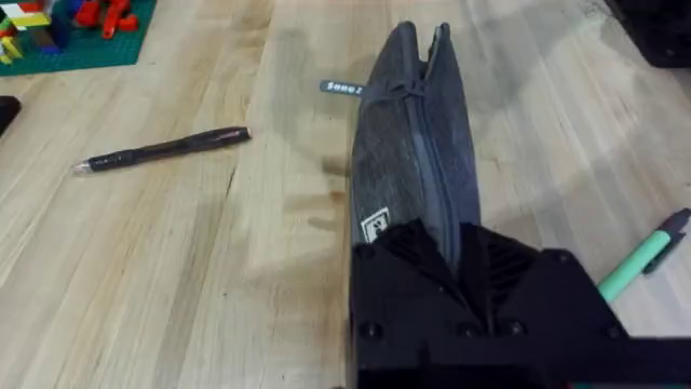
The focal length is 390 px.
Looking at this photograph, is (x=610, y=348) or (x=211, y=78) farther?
(x=211, y=78)

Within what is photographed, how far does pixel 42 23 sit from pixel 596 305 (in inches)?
19.66

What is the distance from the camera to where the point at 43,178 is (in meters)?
0.318

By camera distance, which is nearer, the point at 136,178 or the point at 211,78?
the point at 136,178

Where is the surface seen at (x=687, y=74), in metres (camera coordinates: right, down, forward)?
(0.323, -0.116, 0.369)

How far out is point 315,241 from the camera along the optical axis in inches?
10.86

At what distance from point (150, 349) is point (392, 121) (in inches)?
7.70

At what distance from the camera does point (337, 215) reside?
28.8cm

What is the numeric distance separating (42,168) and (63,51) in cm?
16.6

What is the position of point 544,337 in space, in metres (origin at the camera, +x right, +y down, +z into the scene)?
(0.054, 0.037, 0.106)

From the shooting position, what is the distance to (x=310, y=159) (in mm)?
321

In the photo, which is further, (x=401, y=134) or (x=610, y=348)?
(x=401, y=134)

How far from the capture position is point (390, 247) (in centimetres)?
15.8

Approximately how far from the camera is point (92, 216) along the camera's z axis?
0.295 m

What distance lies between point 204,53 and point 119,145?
0.138 meters

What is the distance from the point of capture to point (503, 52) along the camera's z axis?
1.306 ft

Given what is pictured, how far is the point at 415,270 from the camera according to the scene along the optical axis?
0.460ft
